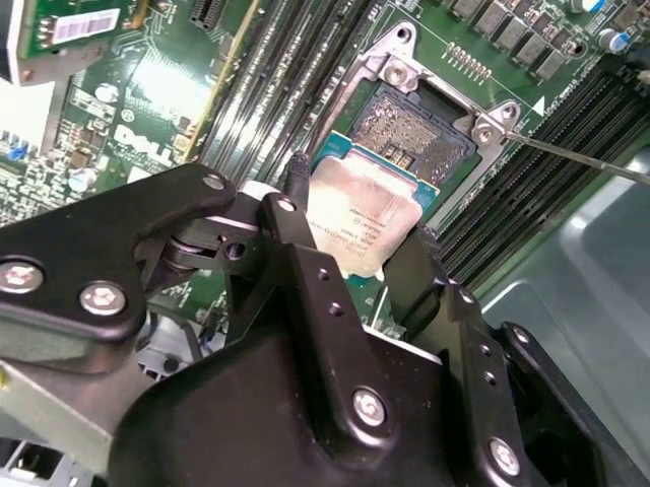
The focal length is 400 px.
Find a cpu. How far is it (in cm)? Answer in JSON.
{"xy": [361, 217], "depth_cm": 14.5}
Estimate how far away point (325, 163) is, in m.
0.136
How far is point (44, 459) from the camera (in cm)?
20.6
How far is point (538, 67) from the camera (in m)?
0.155
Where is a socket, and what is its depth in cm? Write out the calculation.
Position in the image: (412, 128)
Edge pixels: (362, 108), (459, 166)
Size in pixels = √((459 - 362)² + (166 - 108)²) = 113 px
True size ≈ 5.1 cm
Depth = focal length · true size / size in pixels = 400 · 5.1 / 113 = 18.1 cm
